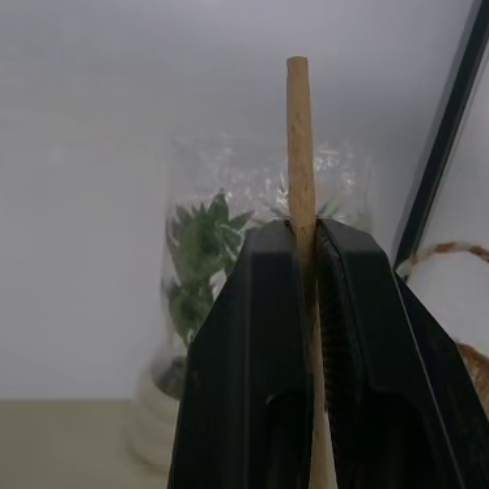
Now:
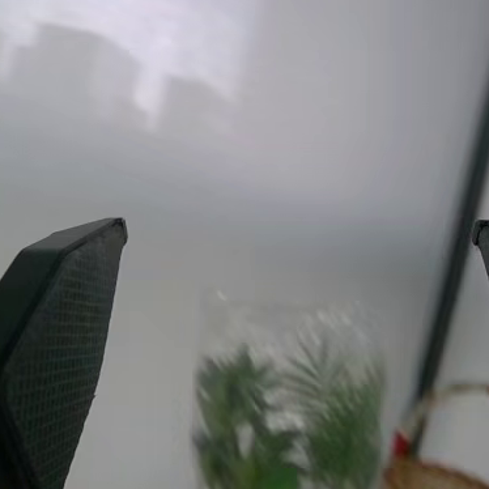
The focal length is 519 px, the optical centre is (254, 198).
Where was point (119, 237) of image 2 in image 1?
on the gripper
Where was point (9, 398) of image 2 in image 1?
on the gripper
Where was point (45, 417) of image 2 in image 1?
on the gripper
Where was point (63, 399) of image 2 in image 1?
on the gripper
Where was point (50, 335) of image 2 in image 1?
on the gripper
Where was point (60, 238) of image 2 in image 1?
on the gripper
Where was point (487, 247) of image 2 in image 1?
on the gripper
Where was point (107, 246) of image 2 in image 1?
on the gripper
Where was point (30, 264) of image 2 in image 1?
on the gripper
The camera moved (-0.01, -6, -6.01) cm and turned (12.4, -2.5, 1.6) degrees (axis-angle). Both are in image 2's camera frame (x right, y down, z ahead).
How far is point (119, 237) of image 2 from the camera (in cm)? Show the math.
Same point in image 1: it moves with the camera, so can't triangulate
Estimated depth: about 10.1 cm
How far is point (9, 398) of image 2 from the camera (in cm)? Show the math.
Same point in image 1: it moves with the camera, so can't triangulate
Estimated depth: about 6.2 cm
